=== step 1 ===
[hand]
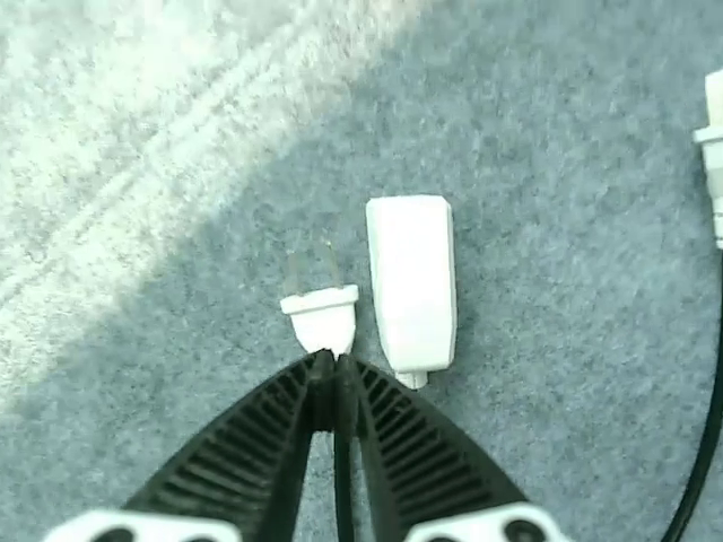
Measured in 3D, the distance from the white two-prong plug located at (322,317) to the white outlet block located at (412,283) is 3.4 cm.
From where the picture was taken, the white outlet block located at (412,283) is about 15.4 cm away.
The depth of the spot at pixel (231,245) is 16.7 cm.
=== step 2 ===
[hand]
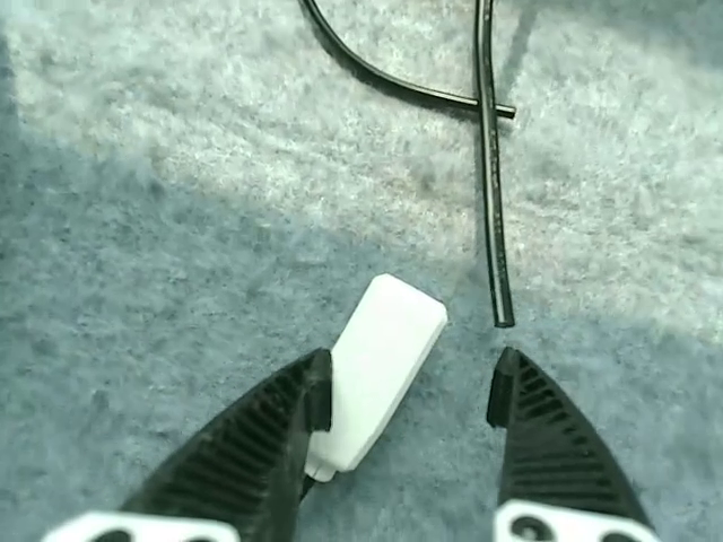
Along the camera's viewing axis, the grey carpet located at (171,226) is 15.0 cm out.
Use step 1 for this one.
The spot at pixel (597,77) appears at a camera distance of 17.0 cm.
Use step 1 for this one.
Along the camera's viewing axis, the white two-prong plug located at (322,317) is 16.7 cm out.
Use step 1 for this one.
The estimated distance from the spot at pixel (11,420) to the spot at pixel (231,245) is 9.3 cm.
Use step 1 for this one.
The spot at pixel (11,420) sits 16.8 cm from the camera.
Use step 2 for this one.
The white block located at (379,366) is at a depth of 12.9 cm.
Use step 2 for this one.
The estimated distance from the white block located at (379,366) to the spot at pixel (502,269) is 4.6 cm.
